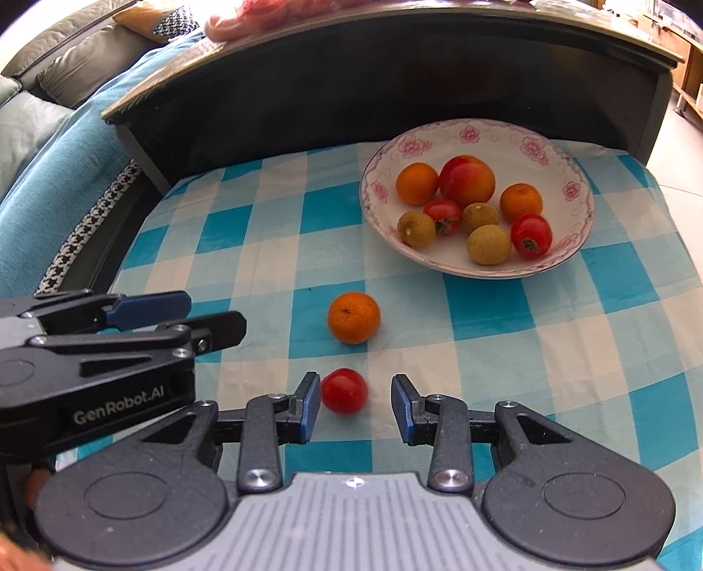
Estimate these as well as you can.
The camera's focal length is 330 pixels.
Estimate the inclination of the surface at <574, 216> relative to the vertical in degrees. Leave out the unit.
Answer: 39
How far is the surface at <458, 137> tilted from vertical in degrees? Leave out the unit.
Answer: 44
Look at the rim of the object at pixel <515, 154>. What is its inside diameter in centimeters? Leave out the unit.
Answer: 17
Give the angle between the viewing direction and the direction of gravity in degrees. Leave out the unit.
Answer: 35
